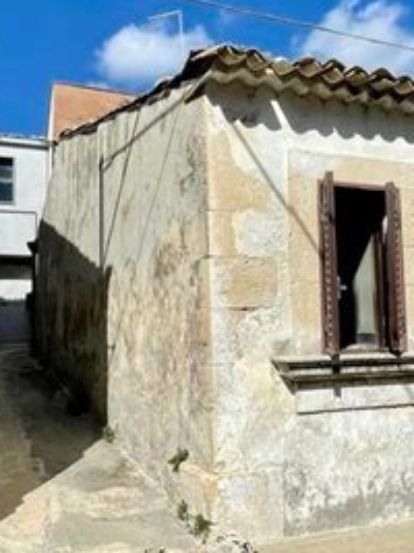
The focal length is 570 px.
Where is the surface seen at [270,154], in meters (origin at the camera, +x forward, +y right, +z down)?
(4.99, 0.55, -1.07)

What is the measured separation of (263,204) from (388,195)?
1246mm

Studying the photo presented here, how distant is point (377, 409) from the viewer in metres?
5.04

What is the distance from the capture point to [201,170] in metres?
4.87

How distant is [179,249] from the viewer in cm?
539

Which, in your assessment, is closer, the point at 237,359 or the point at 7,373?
the point at 237,359

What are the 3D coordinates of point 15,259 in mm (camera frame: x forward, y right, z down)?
(19644, -6600, -557)

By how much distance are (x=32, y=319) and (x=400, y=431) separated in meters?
12.2

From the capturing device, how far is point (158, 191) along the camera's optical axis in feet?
19.8

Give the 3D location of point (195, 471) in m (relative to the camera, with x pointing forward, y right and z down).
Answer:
(4.84, -0.10, 1.67)

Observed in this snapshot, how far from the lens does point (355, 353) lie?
511 cm

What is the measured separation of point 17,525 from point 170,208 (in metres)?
3.18

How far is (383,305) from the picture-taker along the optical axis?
5350 mm

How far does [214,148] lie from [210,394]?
206cm

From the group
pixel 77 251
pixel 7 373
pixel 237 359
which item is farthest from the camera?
pixel 7 373

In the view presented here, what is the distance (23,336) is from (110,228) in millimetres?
12657

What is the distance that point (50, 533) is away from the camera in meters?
4.69

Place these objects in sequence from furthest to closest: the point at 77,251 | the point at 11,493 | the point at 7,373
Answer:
the point at 7,373, the point at 77,251, the point at 11,493

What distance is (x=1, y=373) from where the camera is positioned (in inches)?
476

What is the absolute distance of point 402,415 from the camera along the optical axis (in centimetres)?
513

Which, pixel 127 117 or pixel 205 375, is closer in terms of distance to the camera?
pixel 205 375

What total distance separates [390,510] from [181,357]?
2.32 m

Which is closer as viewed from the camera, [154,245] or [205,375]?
[205,375]
